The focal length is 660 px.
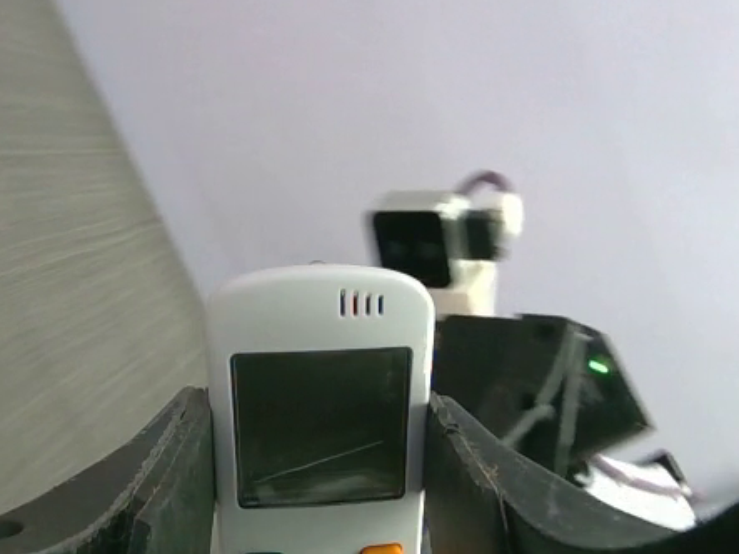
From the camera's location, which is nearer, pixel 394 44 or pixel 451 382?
pixel 451 382

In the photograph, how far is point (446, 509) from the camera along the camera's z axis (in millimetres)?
107

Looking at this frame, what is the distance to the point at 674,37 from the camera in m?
0.707

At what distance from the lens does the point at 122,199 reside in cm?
66.0

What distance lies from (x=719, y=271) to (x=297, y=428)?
0.739m

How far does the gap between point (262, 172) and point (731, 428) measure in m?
0.622

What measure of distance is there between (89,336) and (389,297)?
437 mm

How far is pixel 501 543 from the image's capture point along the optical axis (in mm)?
73

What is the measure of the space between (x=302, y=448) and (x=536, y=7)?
680 millimetres

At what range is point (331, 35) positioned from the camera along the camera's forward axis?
2.346 ft

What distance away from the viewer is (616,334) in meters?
0.761

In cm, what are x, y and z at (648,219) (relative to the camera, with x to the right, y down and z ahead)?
(30.5, -6.2, 74.0)

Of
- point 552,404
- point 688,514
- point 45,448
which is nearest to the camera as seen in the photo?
point 552,404

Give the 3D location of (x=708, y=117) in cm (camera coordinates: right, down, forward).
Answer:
(35.7, -16.7, 72.0)

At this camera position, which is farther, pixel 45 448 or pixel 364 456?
pixel 45 448

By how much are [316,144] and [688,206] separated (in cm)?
41.3

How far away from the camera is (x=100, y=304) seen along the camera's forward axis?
1.762ft

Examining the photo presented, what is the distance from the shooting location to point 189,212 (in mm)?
750

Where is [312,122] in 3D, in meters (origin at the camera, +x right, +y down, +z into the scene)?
(-0.063, -0.168, 0.730)

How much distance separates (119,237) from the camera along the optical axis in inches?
24.28

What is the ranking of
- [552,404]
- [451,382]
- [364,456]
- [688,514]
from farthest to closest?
[688,514], [451,382], [552,404], [364,456]

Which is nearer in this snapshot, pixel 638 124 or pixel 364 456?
pixel 364 456

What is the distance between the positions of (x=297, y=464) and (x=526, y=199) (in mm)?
650
